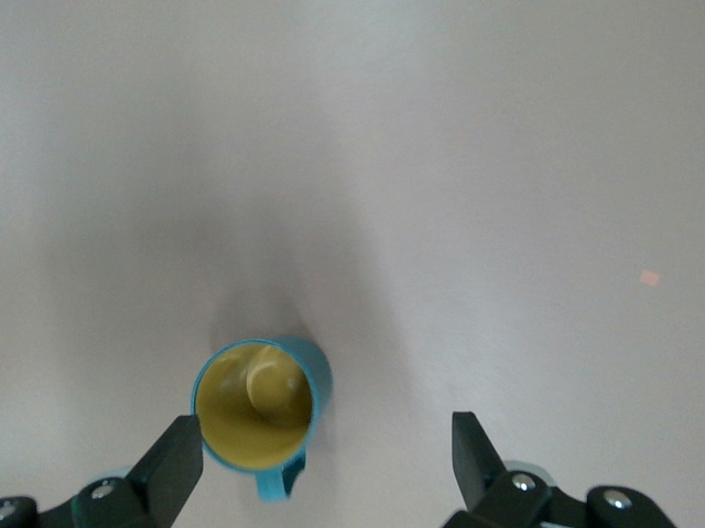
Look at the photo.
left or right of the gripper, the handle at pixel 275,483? left
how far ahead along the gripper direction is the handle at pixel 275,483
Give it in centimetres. roughly 9 centimetres
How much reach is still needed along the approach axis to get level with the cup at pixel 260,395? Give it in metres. roughly 0.18 metres
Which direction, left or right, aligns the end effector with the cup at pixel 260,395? left
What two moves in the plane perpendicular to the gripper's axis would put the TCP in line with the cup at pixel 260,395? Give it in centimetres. left 7 centimetres / down 7 centimetres
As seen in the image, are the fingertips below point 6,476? no
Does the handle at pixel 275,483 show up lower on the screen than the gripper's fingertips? yes
